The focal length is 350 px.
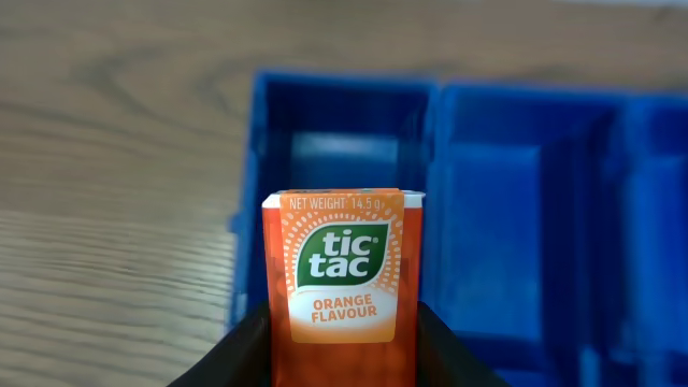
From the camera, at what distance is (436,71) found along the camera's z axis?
0.895 ft

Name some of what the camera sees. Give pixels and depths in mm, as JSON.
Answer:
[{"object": "orange candy box", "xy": [344, 268], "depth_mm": 80}]

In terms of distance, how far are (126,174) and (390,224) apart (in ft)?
0.820

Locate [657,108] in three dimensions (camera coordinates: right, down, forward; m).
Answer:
(0.170, -0.046, 0.183)

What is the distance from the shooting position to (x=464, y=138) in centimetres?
24.3

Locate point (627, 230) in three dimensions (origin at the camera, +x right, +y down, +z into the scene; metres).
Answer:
(0.145, 0.018, 0.172)

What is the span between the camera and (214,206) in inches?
10.12

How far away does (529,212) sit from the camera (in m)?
0.250

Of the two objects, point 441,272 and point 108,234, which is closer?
point 441,272

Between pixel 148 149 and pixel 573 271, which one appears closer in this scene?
pixel 573 271

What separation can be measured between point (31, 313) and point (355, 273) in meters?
0.283

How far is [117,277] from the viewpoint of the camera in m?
0.249

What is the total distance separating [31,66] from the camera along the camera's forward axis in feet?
0.905

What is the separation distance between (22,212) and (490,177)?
348mm

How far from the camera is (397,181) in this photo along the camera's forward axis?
0.247 metres

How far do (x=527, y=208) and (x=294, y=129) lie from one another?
0.178m

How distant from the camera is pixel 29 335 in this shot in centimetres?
24.3
